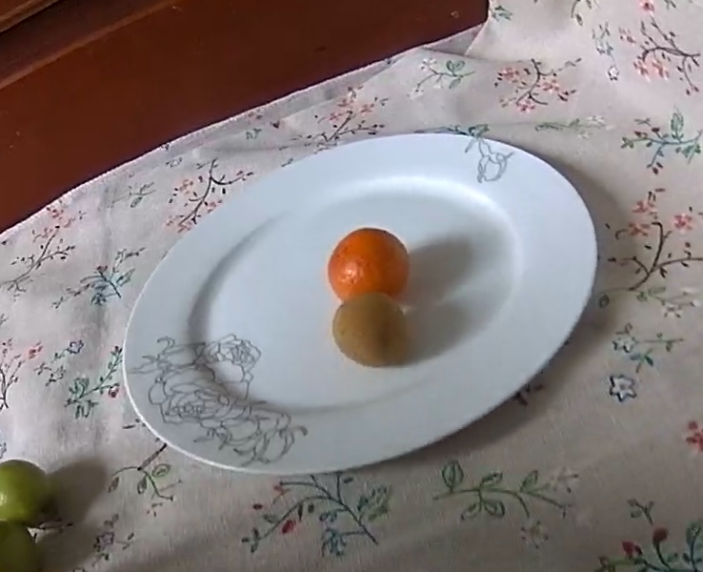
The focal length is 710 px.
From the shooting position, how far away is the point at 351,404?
25.1 centimetres

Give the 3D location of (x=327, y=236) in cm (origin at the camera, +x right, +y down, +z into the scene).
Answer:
(-1.1, -2.4, 33.8)

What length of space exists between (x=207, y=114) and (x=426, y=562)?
34.3 cm

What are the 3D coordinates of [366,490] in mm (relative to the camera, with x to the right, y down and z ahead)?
(5, 67, 228)

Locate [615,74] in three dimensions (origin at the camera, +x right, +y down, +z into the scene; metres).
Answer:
(0.143, -0.121, 0.362)

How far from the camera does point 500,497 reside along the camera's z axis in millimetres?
210

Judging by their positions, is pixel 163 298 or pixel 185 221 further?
pixel 185 221

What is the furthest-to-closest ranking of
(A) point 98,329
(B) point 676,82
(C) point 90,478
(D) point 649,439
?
(A) point 98,329 > (B) point 676,82 > (C) point 90,478 > (D) point 649,439

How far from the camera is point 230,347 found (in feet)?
0.980

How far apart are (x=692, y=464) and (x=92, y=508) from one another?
0.223 metres

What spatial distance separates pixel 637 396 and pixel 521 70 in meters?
0.248

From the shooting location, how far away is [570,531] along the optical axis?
193mm

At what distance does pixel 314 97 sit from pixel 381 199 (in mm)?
138

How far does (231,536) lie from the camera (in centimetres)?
22.9

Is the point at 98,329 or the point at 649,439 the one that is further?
the point at 98,329

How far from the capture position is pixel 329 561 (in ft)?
0.692

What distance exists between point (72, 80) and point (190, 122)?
8.4cm

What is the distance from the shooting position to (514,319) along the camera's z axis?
25.5cm

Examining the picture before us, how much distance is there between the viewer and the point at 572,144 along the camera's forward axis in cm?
33.8

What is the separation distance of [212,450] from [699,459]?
165 mm

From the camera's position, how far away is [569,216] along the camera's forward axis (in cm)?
28.3

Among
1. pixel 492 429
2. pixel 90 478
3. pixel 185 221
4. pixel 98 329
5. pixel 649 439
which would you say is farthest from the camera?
pixel 185 221

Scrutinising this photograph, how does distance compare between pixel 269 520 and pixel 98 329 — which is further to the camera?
pixel 98 329
